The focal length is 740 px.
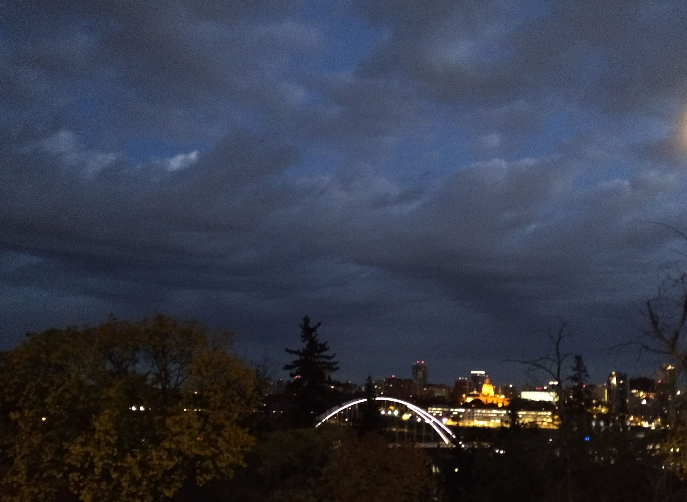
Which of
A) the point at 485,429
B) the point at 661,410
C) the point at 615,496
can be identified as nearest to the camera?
the point at 661,410

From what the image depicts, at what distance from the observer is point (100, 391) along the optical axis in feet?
76.2

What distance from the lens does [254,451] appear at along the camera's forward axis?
26.4 meters

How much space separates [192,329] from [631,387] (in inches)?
529

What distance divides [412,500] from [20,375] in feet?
42.9

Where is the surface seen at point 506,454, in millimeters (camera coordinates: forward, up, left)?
(26688, -7303, -5861)

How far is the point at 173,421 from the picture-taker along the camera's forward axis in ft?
74.5

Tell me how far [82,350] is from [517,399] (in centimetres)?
2062

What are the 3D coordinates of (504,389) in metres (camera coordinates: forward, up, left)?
(57.91, -10.82, -12.50)

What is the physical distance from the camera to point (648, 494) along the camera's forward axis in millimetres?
19797

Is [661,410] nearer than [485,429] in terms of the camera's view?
Yes

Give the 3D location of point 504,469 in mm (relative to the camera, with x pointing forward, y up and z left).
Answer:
(25938, -7625, -5613)

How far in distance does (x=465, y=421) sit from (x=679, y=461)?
58.2m

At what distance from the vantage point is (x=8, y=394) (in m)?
24.1

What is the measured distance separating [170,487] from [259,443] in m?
4.57

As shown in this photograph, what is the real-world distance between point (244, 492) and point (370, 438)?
16.2 feet

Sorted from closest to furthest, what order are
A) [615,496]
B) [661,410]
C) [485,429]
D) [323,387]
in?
[661,410], [615,496], [485,429], [323,387]

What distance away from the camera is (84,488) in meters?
22.5

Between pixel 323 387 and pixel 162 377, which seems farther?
pixel 323 387

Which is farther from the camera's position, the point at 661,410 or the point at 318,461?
the point at 318,461

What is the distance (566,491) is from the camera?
2136cm

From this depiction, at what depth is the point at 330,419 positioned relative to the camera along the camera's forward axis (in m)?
47.8
